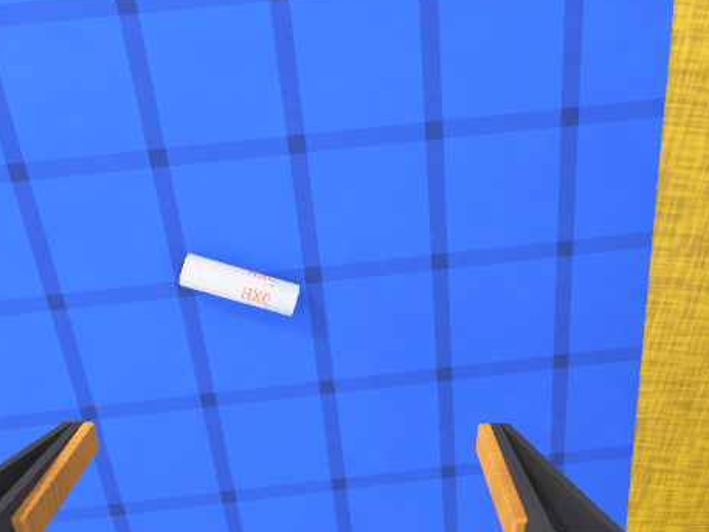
how far away is the battery at (239, 284) from the camera in this shot
No need to be exact. Tell me briefly.
25cm, roughly.
Depth estimate for pixel (193, 79), please. No need to be exact. Answer in a sentence.
Its depth is about 24cm.
Are the camera and pixel (165, 238) more than 10cm apart?
Yes
At what distance from the camera does pixel (176, 194) appear? No need to be exact. Tell me briefly.
25cm, roughly.
From the camera, how far is pixel (442, 224)? No need to be exact. Tell me briefly.
26cm from the camera.
